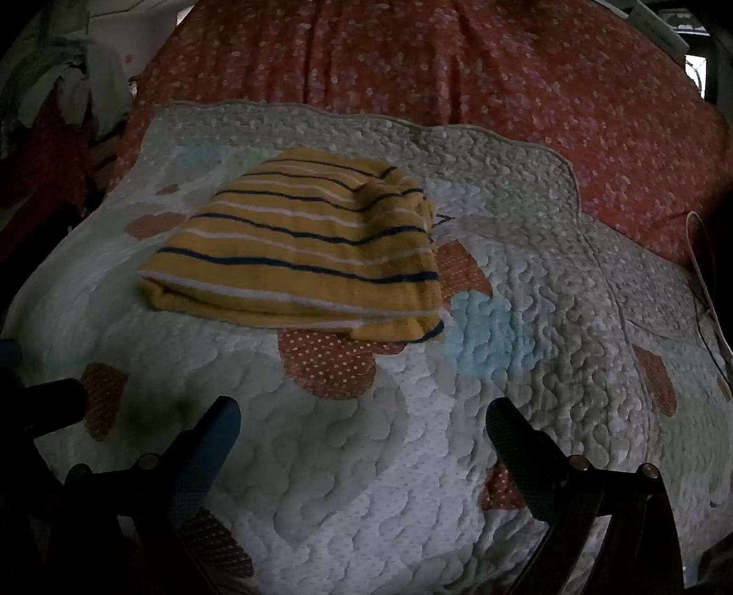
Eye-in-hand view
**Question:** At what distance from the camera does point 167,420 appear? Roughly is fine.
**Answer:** From the viewpoint of this photo, point 167,420 is 114 millimeters away.

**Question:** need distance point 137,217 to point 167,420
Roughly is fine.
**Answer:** The distance separating point 137,217 and point 167,420 is roughly 276 millimeters.

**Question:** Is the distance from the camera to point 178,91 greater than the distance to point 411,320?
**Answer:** yes

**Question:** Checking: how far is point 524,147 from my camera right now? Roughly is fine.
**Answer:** Along the camera's viewing axis, point 524,147 is 379 millimeters out.

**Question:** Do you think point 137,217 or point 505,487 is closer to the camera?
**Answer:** Between point 137,217 and point 505,487, the one more in the foreground is point 505,487.

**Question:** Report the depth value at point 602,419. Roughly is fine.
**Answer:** Seen from the camera, point 602,419 lies at a depth of 135 millimeters.

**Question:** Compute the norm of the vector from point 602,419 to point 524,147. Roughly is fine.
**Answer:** The straight-line distance between point 602,419 and point 524,147 is 412 millimeters.

